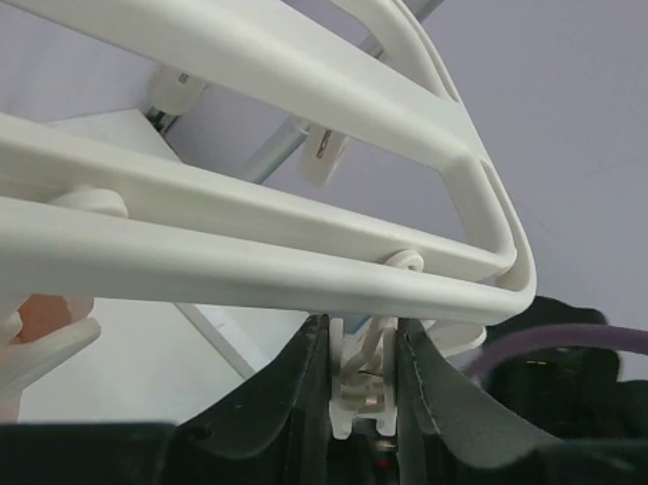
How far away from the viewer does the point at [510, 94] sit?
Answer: 63.7 cm.
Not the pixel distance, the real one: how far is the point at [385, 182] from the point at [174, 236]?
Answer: 65.5 cm.
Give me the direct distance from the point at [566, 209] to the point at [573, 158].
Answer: 6.1 cm.
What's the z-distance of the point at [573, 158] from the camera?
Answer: 63.1 cm.
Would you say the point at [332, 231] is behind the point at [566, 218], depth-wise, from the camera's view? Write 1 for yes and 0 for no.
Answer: 0
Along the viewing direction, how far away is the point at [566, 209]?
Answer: 64.9 cm.
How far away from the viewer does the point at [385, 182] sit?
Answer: 72.6 cm.
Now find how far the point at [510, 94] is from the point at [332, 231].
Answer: 59.2 cm.
